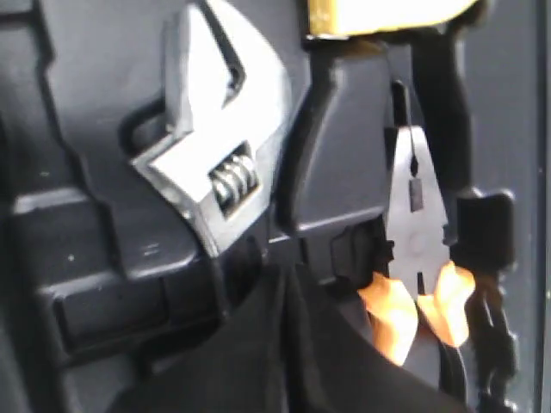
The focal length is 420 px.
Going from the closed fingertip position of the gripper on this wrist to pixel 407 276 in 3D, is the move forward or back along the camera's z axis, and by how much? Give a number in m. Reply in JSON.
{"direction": "forward", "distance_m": 0.045}

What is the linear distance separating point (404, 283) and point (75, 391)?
0.395ft

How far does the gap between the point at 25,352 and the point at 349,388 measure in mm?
98

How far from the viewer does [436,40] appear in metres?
0.146

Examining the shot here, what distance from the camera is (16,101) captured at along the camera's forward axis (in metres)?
0.116

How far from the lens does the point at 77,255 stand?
131mm

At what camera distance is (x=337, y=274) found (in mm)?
170

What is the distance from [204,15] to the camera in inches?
4.45

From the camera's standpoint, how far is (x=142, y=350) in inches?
5.58

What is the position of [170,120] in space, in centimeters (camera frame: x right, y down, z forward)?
(-2.8, -1.9, 11.5)

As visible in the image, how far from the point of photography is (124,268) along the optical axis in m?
0.121

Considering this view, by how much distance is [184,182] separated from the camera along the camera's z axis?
11.1cm

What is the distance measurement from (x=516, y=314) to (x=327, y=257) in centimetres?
8.0

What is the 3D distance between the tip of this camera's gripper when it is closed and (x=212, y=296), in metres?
0.036

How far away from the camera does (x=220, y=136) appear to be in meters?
0.116

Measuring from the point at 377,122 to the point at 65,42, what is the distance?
0.301 ft

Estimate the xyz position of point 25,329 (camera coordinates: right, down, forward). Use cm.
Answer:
(-6.9, 3.9, 11.9)

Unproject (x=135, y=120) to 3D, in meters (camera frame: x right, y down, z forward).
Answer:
(-0.038, -0.019, 0.115)

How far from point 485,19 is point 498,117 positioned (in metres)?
0.034

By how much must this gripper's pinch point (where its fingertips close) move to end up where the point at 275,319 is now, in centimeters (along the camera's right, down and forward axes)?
(-0.2, -0.8, -3.5)

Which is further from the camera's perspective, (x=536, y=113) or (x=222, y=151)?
(x=536, y=113)

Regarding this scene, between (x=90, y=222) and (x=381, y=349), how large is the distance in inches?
4.62

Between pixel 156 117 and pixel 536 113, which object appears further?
pixel 536 113

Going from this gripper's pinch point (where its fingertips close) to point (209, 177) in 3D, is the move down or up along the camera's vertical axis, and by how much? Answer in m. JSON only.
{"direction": "up", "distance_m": 0.037}
